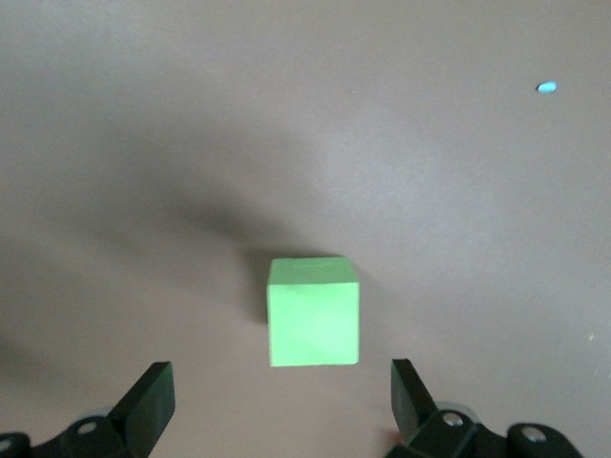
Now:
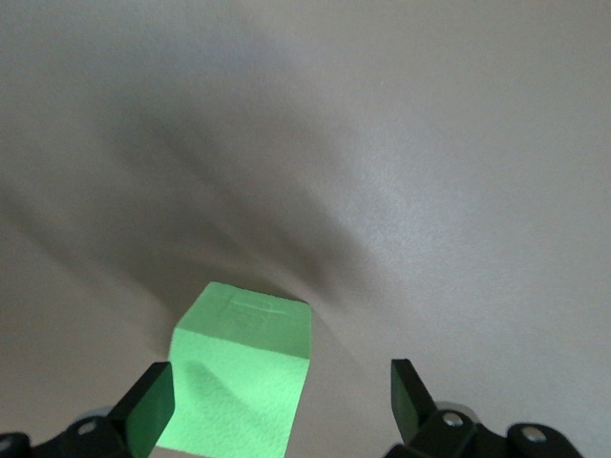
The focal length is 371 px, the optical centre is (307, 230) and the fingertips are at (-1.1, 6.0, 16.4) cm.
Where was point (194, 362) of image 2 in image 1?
[288, 301]
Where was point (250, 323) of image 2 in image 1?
[312, 273]
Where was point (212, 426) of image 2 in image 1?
[306, 344]
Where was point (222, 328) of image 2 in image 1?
[297, 279]
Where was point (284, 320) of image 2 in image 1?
[332, 267]
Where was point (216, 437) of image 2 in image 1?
[310, 350]
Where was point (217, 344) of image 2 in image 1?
[297, 288]
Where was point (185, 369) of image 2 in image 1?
[283, 307]
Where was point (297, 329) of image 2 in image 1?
[342, 270]
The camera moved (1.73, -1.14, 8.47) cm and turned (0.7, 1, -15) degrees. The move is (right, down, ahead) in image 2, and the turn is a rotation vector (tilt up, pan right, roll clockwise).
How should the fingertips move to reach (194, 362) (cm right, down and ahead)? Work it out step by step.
Same point in image 1: (288, 301)
Lens distortion: small
Without the rotation = (288, 301) rotated by (-0.7, -1, 15) degrees = (263, 298)
Disparity in x = 263 - 194 = 69 px
Pixels from centre = 263 - 307 = -44 px
Depth = (focal length * move right - pixels from centre * move ahead) / disparity = (371 * 1.73 - (-44) * 8.47) / 69 = (641.83 - (-372.68)) / 69 = 1014.51 / 69 = 14.7 cm
Right of the camera = (x - centre x) * depth / focal length = (194 - 307) * 14.7 / 371 = -4.5 cm
Down from the camera = (y - centre y) * depth / focal length = (362 - 230) * 14.7 / 371 = 5.2 cm
From the fingertips = (right, down, depth) - fingertips = (-4.5, 5.2, 14.7) - (-1.1, 6.0, 16.4) = (-3.4, -0.8, -1.7) cm
Between the fingers? maybe
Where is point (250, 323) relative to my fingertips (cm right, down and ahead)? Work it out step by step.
Same point in image 1: (312, 273)
Lens distortion: small
Without the rotation = (312, 273) rotated by (-0.7, -1, 15) degrees = (294, 277)
Disparity in y = 277 - 323 = -46 px
Pixels from centre = 277 - 230 = 47 px
Depth = (focal length * move down - pixels from centre * move ahead) / disparity = (371 * (-1.14) - 47 * 8.47) / (-46) = (-422.94 - 398.09) / (-46) = -821.03 / (-46) = 17.8 cm
Right of the camera = (x - centre x) * depth / focal length = (250 - 307) * 17.8 / 371 = -2.7 cm
Down from the camera = (y - centre y) * depth / focal length = (323 - 230) * 17.8 / 371 = 4.5 cm
From the fingertips = (right, down, depth) - fingertips = (-2.7, 4.5, 17.8) - (-1.1, 6.0, 16.4) = (-1.6, -1.5, 1.4) cm
Between the fingers? no
